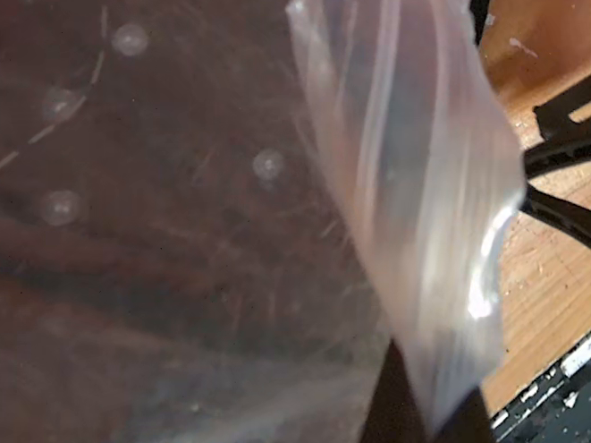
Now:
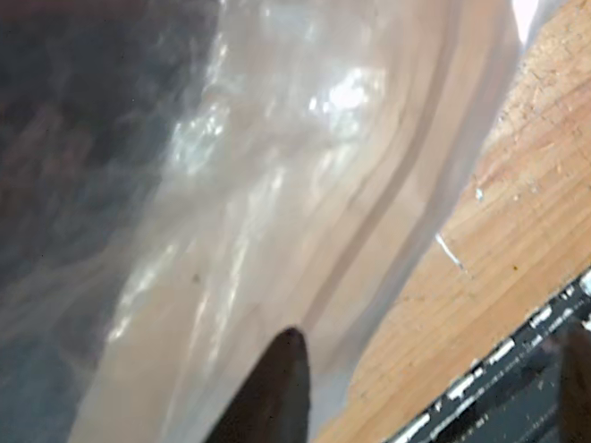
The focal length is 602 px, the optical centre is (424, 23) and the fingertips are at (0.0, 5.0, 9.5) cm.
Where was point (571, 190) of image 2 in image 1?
[551, 287]
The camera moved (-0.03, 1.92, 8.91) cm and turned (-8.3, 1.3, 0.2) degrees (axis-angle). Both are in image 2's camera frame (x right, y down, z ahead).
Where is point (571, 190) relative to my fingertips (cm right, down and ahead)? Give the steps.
In image 1: (551, 287)
Lens distortion: small
Without the rotation = (551, 287) rotated by (8.3, -1.3, -0.2) degrees = (532, 187)
Disparity in x = 532 - 571 = -39 px
Pixels from centre = 532 - 424 = 108 px
Depth = (focal length × move right - pixels from centre × move ahead) / disparity = (602 × (-0.03) - 108 × 8.91) / (-39) = (-18.06 - 962.28) / (-39) = -980.34 / (-39) = 25.1 cm
Right of the camera ≈ 6.1 cm
Down from the camera ≈ 6.5 cm
From the fingertips = (right, down, depth) - fingertips = (6.1, 6.5, 25.1) - (0.0, 5.0, 9.5) = (6.1, 1.5, 15.6) cm
Between the fingers? no
